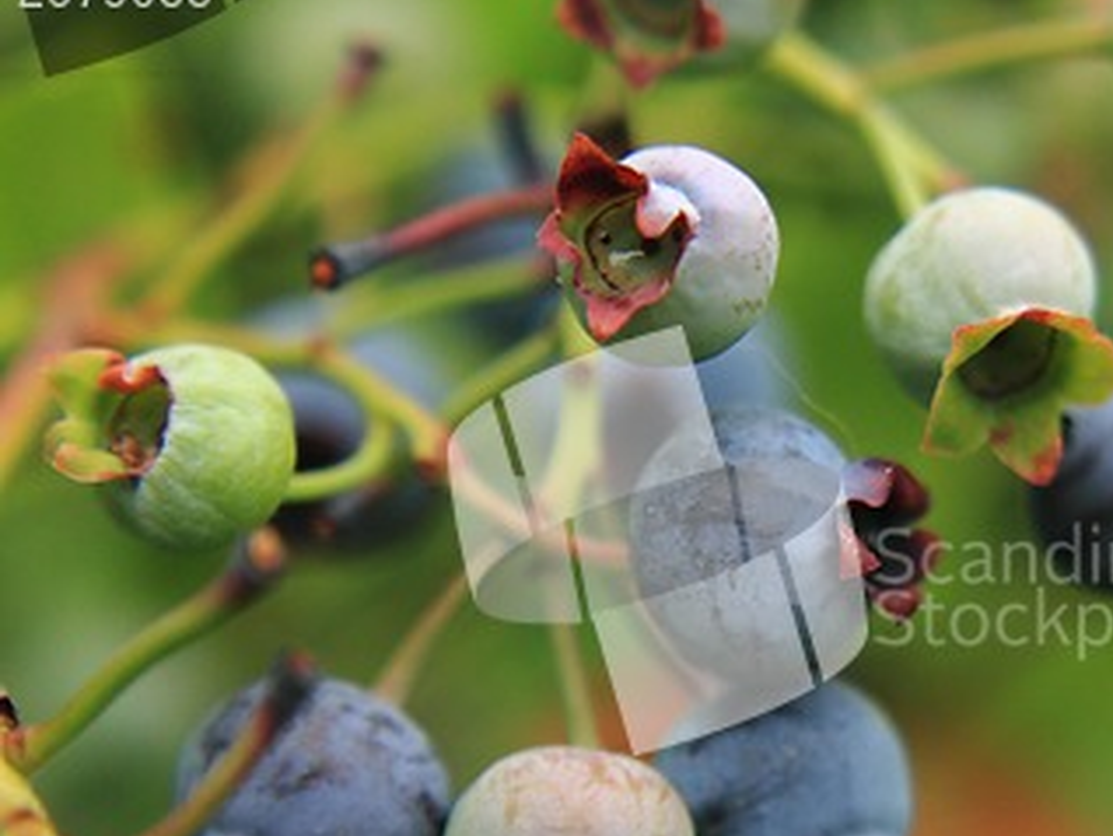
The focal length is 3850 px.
[INFO] depth of the berry stem at [257, 190]: 21.6 cm
[INFO] the blueberry at [803, 830] observed depth: 17.9 cm
[INFO] depth excess of the green stem at [992, 54] over the fruit stalk at [208, 788]: 4.0 cm
[INFO] more distant: the surface at [491, 687] or the surface at [729, 823]: the surface at [491, 687]
